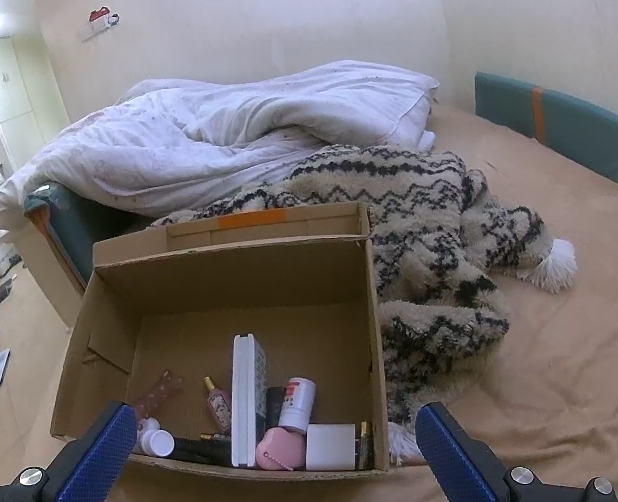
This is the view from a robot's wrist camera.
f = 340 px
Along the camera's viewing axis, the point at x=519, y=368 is 30 centimeters out.
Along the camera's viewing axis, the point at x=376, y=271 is 39 centimeters out.
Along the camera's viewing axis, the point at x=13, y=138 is 215 centimeters out.
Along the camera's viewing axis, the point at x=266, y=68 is 153 centimeters out.
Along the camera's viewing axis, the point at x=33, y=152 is 244 centimeters out.
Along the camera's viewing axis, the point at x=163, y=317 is 38 centimeters out.
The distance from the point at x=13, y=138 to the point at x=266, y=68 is 261 centimeters.
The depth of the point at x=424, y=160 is 55 centimeters.
